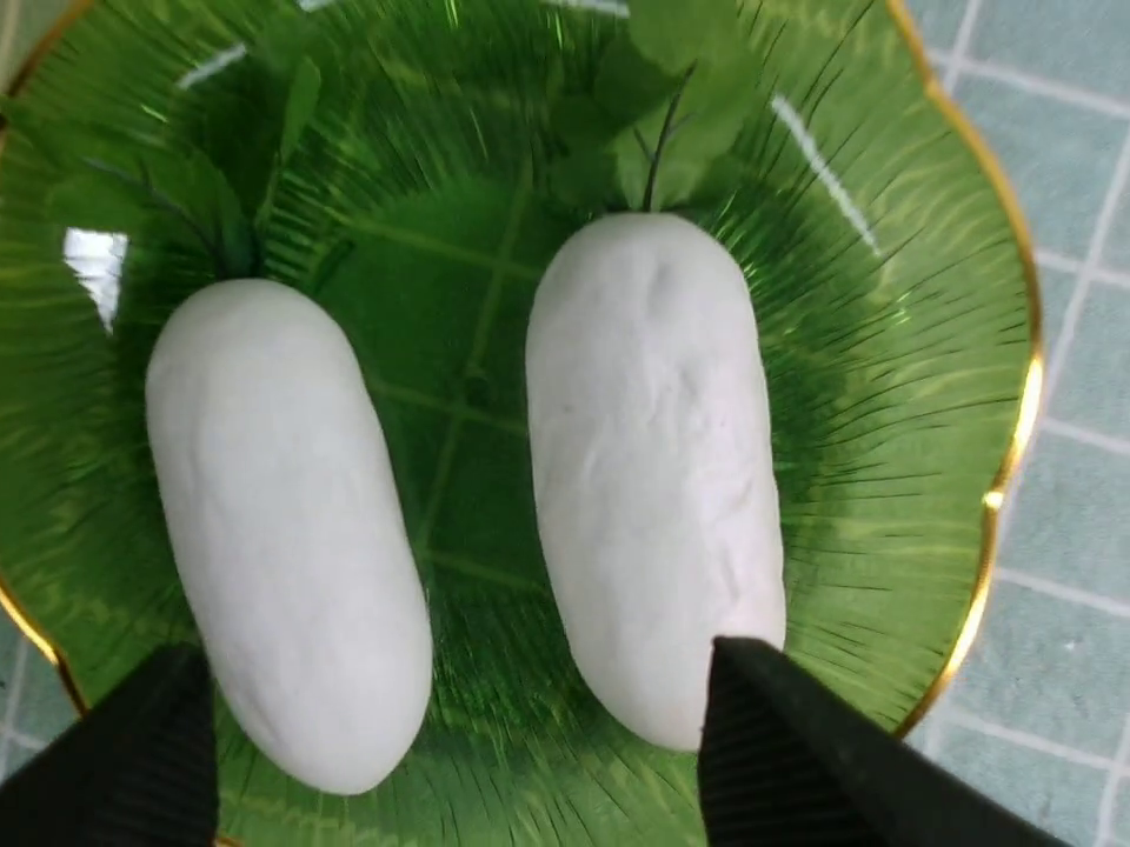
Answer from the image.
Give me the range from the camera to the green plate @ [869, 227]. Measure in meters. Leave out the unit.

0.260

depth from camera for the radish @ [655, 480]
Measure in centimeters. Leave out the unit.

22.8

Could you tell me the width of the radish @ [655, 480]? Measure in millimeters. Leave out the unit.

53

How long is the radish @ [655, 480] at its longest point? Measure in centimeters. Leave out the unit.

12.3

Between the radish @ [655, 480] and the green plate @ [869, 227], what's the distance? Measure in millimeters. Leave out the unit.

90

